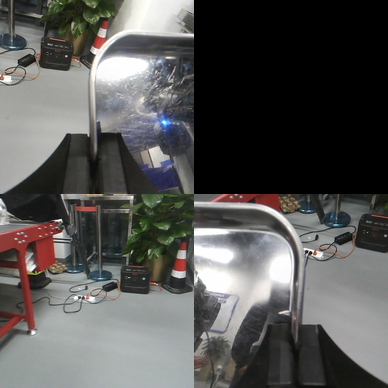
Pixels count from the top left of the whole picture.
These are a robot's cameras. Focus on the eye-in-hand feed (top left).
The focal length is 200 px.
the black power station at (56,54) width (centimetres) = 28
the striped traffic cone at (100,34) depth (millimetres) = 1959
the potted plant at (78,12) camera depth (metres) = 1.87
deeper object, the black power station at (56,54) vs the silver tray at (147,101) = black power station
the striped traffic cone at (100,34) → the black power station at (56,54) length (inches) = 19
